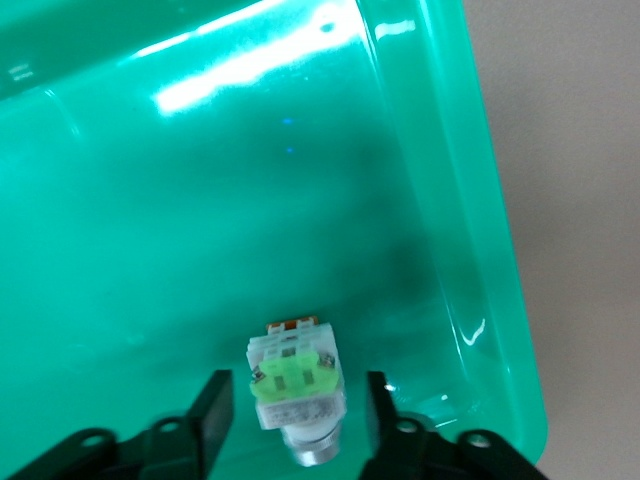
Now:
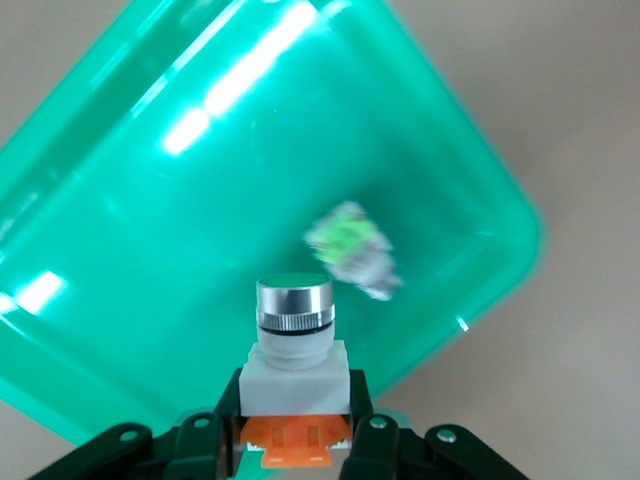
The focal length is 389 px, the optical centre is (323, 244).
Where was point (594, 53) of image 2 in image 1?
out of view
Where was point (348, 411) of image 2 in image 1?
on the gripper
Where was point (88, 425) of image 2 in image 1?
out of view
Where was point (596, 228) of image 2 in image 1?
[590, 441]
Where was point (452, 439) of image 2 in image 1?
on the gripper
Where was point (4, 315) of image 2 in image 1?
out of view
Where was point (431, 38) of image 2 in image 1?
[505, 157]
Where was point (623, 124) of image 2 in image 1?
out of view
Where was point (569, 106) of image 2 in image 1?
[624, 301]
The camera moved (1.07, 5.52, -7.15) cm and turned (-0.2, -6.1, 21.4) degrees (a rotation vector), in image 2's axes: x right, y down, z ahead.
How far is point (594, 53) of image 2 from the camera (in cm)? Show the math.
Match in image 1: out of view, so can't triangulate
Depth: about 23.4 cm
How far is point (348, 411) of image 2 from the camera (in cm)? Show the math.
Match in image 1: it moves with the camera, so can't triangulate
Depth: about 13.6 cm
